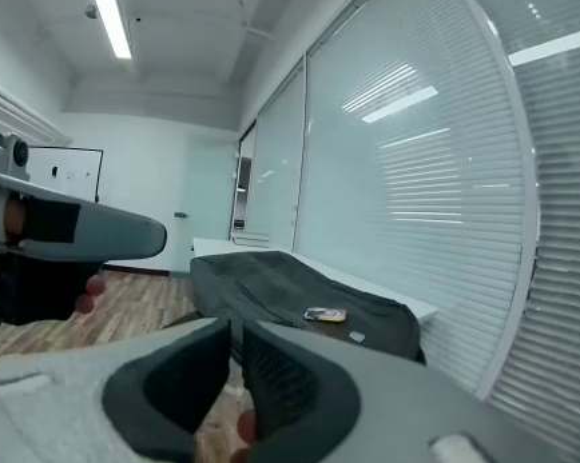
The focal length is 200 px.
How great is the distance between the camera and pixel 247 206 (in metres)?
2.32

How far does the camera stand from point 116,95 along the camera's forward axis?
2108 millimetres

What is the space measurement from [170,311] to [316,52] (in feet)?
8.70

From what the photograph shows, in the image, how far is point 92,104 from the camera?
1924mm

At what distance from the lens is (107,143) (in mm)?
2143

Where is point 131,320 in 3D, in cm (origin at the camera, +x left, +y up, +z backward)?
(137.8, -85.4, -138.4)

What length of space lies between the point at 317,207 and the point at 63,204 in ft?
3.73

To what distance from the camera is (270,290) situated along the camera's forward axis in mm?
398

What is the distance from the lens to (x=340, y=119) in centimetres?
101.6

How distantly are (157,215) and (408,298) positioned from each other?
3142 mm

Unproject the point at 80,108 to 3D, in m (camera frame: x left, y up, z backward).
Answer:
(3.304, 2.067, -1.827)

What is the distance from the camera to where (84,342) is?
88.7cm

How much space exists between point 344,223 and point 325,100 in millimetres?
771

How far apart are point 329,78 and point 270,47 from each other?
5.754 feet

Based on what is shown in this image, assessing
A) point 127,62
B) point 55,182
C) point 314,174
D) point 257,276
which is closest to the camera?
point 257,276

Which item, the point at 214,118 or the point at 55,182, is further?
the point at 214,118

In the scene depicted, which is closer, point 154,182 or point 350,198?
point 350,198

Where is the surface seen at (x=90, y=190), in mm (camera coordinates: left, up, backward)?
(2371, 493, -1647)

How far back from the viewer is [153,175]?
2537 mm

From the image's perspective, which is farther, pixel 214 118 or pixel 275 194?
pixel 214 118

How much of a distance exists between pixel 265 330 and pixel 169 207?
3.20 m

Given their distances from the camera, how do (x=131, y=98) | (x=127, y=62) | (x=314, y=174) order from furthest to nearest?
1. (x=131, y=98)
2. (x=127, y=62)
3. (x=314, y=174)

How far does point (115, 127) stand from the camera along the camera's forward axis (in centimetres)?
217.6
